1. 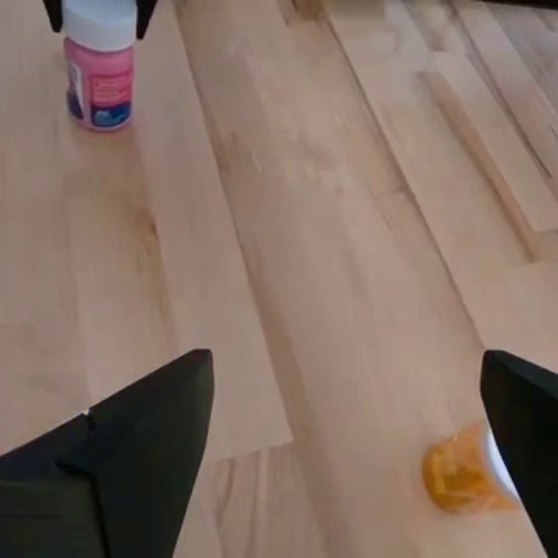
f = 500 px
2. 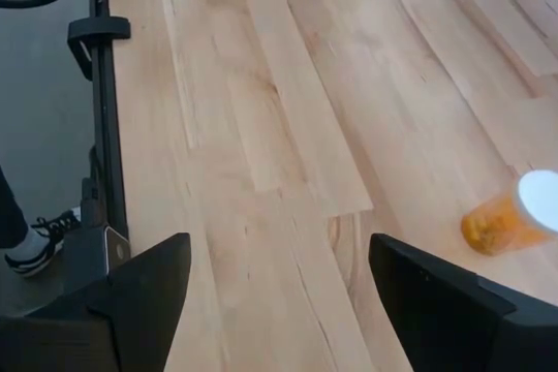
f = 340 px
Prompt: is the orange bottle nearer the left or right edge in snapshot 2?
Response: right

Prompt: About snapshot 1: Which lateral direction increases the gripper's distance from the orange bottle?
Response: left

